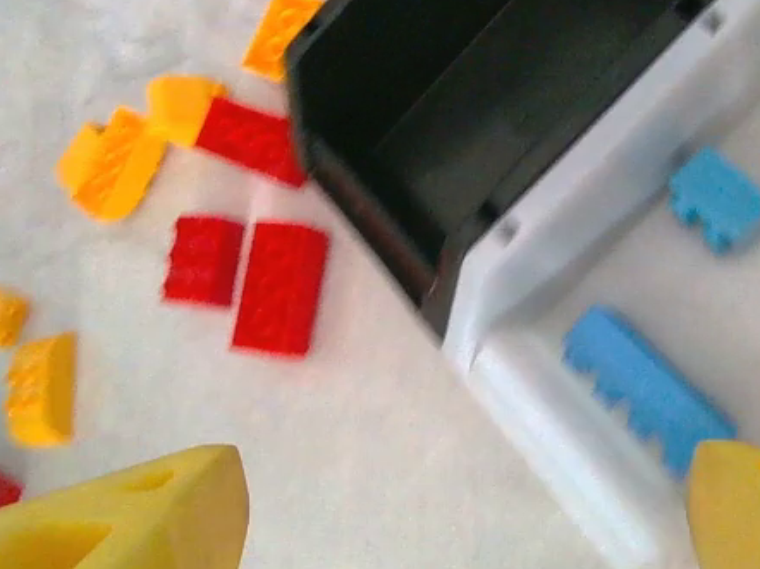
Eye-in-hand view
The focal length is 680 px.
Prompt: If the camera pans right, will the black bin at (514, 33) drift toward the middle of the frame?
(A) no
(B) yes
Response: B

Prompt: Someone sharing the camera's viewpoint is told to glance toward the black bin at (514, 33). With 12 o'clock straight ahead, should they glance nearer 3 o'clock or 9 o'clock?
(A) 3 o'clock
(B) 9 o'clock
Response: A

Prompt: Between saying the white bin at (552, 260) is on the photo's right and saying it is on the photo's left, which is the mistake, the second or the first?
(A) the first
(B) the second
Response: B

